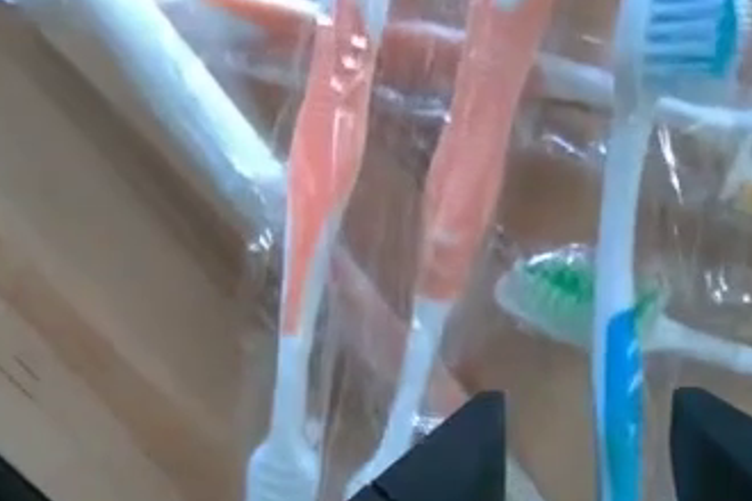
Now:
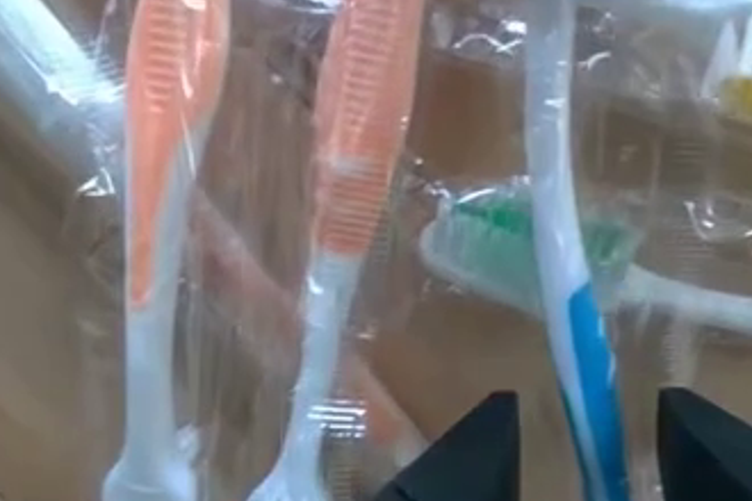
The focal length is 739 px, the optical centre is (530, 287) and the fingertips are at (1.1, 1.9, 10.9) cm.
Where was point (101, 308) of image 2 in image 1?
[260, 332]
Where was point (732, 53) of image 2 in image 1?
[748, 162]
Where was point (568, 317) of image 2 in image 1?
[605, 337]
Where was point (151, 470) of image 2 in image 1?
[287, 452]
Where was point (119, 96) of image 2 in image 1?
[284, 171]
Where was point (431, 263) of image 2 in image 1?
[505, 309]
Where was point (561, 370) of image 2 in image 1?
[594, 384]
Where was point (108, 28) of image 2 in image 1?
[276, 120]
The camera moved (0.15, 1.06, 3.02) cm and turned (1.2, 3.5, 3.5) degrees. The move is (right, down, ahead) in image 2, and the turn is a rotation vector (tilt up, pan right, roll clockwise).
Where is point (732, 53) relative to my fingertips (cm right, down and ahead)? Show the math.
Match in image 1: (748, 162)
Lens distortion: small
With the camera's turn undone = (748, 162) rotated by (-1.2, -3.5, -3.5) degrees = (692, 168)
Disparity in y = 168 - 53 = 115 px
Pixels from centre = 168 - 287 = -119 px
Depth = (focal length * move down - pixels from centre * move ahead) / disparity = (739 * 1.06 - (-119) * 3.02) / 115 = (783.34 - (-359.38)) / 115 = 1142.72 / 115 = 9.9 cm
Right of the camera = (x - centre x) * depth / focal length = (732 - 530) * 9.9 / 739 = 2.7 cm
Down from the camera = (y - centre y) * depth / focal length = (53 - 287) * 9.9 / 739 = -3.1 cm
Offset = (right, down, depth) - fingertips = (2.7, -3.1, 9.9) - (1.1, 1.9, 10.9) = (1.6, -5.0, -1.0) cm
Between the fingers? no
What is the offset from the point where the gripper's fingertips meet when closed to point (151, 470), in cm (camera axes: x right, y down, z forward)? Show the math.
Match in image 1: (287, 452)
Lens distortion: small
With the camera's turn undone = (287, 452) rotated by (-1.2, -3.5, -3.5) degrees = (246, 489)
Disparity in x = 246 - 151 = 95 px
Pixels from centre = 246 - 530 = -284 px
Depth = (focal length * move right - pixels from centre * move ahead) / disparity = (739 * 0.15 - (-284) * 3.02) / 95 = (110.85 - (-857.68)) / 95 = 968.53 / 95 = 10.2 cm
Right of the camera = (x - centre x) * depth / focal length = (151 - 530) * 10.2 / 739 = -5.2 cm
Down from the camera = (y - centre y) * depth / focal length = (470 - 287) * 10.2 / 739 = 2.5 cm
Offset = (right, down, depth) - fingertips = (-5.2, 2.5, 10.2) - (1.1, 1.9, 10.9) = (-6.3, 0.6, -0.7) cm
Between the fingers? no
